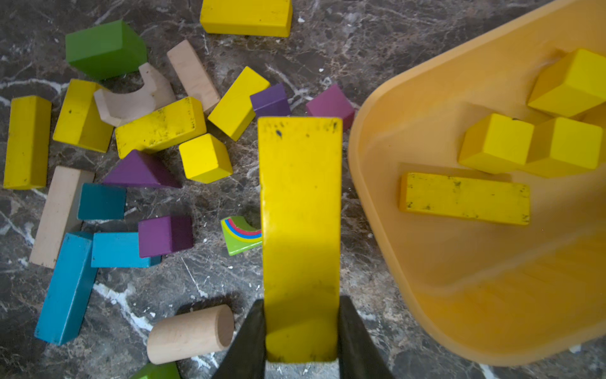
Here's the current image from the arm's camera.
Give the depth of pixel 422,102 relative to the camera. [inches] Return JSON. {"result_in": 6.9}
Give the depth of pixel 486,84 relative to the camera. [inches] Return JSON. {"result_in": 7.5}
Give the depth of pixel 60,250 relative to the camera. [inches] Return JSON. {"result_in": 7.9}
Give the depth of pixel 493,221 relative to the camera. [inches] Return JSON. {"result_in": 6.5}
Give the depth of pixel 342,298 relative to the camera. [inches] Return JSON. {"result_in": 3.6}
